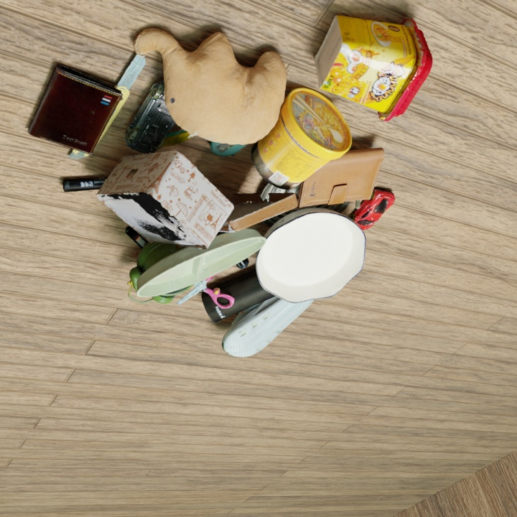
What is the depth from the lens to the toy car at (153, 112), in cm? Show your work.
Edge pixels: (163, 83), (127, 145)
Real size parallel to the image plane ≈ 10.2 cm
Size in pixels = √((163 - 127)² + (145 - 83)²) = 72 px
Focal length ≈ 660 px
Depth = focal length × real size / size in pixels = 660 × 10.2 / 72 = 93.5 cm
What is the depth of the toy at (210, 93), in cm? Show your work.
Edge pixels: (134, 51), (277, 52)
Real size parallel to the image plane ≈ 19.3 cm
Size in pixels = √((277 - 134)² + (52 - 51)²) = 143 px
Depth = focal length × real size / size in pixels = 660 × 19.3 / 143 = 89.1 cm
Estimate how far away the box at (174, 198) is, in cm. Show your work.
Edge pixels: (120, 160), (212, 242)
Real size parallel to the image plane ≈ 18.5 cm
Size in pixels = √((212 - 120)² + (242 - 160)²) = 123 px
Depth = focal length × real size / size in pixels = 660 × 18.5 / 123 = 99.3 cm
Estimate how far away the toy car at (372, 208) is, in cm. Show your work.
Edge pixels: (356, 224), (390, 189)
Real size parallel to the image plane ≈ 9.0 cm
Size in pixels = √((390 - 356)² + (224 - 189)²) = 49 px
Depth = focal length × real size / size in pixels = 660 × 9.0 / 49 = 121.2 cm
